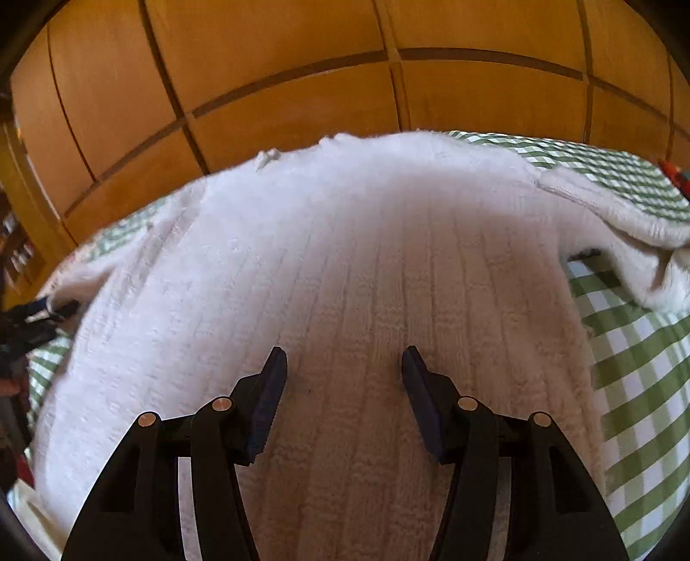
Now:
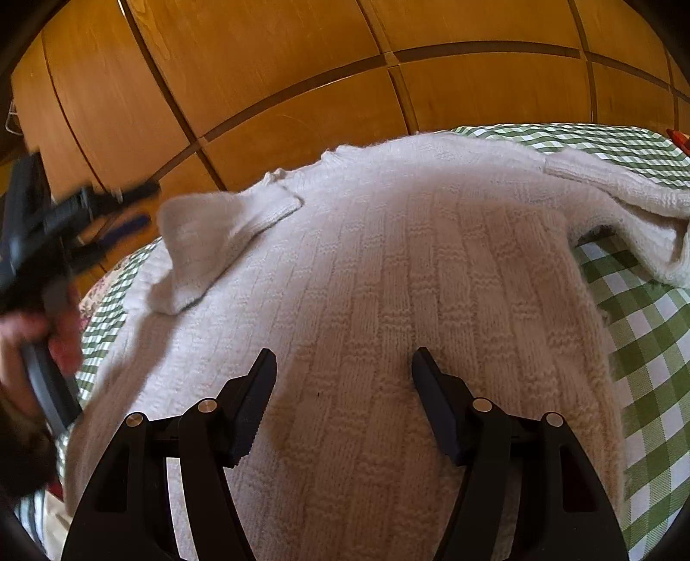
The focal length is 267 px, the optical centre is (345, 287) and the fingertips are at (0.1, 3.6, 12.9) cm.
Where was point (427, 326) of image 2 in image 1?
[420, 327]
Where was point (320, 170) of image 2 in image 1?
[316, 156]
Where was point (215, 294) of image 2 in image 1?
[197, 276]
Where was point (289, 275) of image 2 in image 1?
[279, 262]
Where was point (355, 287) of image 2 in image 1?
[349, 281]
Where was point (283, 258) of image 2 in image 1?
[273, 244]
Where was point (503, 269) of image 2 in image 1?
[496, 277]
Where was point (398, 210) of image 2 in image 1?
[395, 207]
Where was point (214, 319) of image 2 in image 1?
[196, 303]
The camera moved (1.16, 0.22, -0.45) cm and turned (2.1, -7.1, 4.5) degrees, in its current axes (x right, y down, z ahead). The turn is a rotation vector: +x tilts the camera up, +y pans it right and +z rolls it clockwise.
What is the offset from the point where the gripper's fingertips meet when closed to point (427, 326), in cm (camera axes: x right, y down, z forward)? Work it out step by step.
Same point in image 1: (420, 327)
Lens distortion: small
With the camera's turn undone = (420, 327) rotated by (-2.1, 7.1, -4.5) degrees = (461, 331)
Disparity in x = 461 - 427 = 34 px
Pixels from centre = 461 - 345 = 116 px
Depth = (focal length · move right - pixels from centre · move ahead) / disparity = (267 · 1.16 - 116 · (-0.45)) / 34 = (309.72 - (-52.2)) / 34 = 361.92 / 34 = 10.6 cm
Right of the camera ≈ 3.4 cm
Down from the camera ≈ 1.6 cm
From the fingertips = (right, down, depth) - fingertips = (3.4, 1.6, 10.6) - (0.1, 3.6, 12.9) = (3.3, -2.0, -2.3) cm
Would the fingertips close on that exact spot? no
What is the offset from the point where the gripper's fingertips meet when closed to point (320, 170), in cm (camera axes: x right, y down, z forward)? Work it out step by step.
Same point in image 1: (316, 156)
Lens distortion: too large to triangulate
Estimated depth ≈ 29.0 cm
Right of the camera ≈ -3.0 cm
Down from the camera ≈ -13.7 cm
From the fingertips = (right, down, depth) - fingertips = (-3.0, -13.7, 29.0) - (0.1, 3.6, 12.9) = (-3.1, -17.3, 16.1) cm
Would the fingertips close on that exact spot? no
